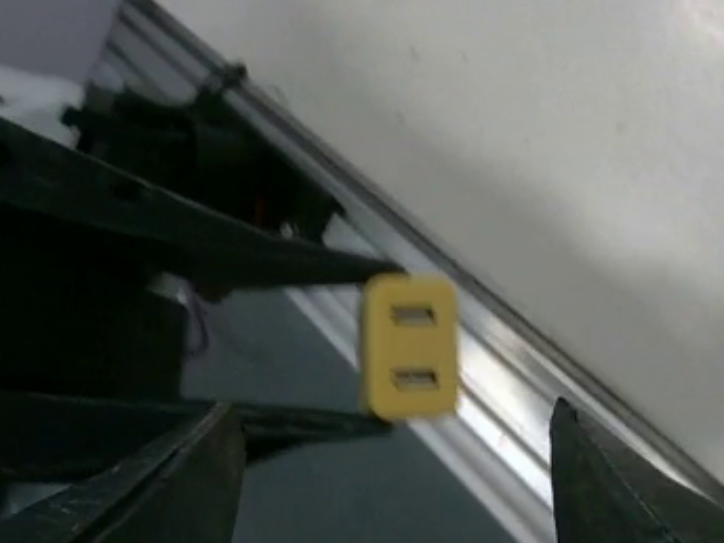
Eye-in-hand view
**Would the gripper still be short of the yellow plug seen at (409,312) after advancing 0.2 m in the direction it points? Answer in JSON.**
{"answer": false}

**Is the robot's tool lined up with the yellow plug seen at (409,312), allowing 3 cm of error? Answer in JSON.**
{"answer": false}

